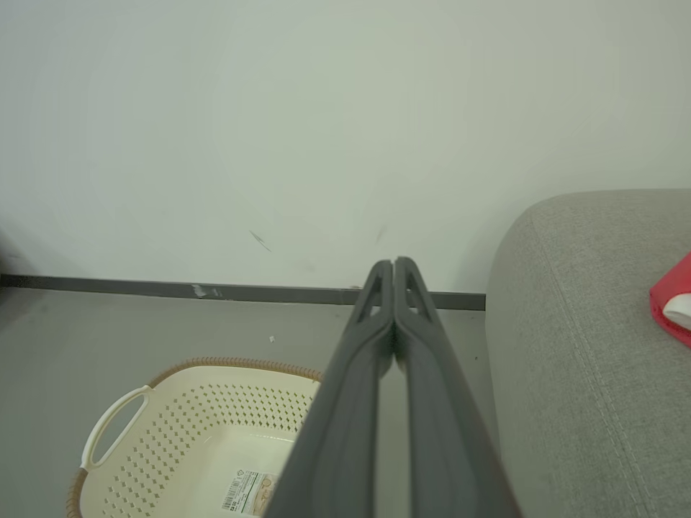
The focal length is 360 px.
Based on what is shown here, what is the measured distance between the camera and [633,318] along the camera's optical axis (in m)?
0.241

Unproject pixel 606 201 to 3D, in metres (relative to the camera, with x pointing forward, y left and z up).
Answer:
(0.372, -0.289, 0.063)

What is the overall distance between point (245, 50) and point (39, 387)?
0.746 m

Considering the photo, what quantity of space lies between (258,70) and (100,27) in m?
0.258

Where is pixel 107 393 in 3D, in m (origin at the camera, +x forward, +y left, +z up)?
(0.693, 0.443, -0.252)

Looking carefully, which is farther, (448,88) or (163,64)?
(163,64)

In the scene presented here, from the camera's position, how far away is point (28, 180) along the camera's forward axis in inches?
31.33

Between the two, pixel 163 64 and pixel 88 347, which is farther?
pixel 88 347

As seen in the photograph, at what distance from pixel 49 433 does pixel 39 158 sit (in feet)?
1.726

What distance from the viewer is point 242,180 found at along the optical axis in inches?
26.06

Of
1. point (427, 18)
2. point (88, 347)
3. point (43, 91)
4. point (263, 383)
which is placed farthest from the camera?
point (88, 347)

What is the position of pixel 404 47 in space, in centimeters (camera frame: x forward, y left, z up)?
(46.9, -7.8, 28.1)

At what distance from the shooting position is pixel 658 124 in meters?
0.437

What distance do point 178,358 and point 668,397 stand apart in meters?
0.762

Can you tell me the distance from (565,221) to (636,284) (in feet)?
0.395

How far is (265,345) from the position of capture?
2.398ft

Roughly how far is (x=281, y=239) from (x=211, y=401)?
312 mm

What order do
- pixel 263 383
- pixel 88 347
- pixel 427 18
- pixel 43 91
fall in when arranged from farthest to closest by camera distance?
pixel 88 347, pixel 43 91, pixel 263 383, pixel 427 18

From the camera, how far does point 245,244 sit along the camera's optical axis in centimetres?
75.4

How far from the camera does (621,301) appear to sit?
0.257m

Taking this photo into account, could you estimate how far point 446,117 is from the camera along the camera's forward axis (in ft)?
1.663

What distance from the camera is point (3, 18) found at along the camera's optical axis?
584mm

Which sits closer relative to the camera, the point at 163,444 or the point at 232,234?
the point at 163,444
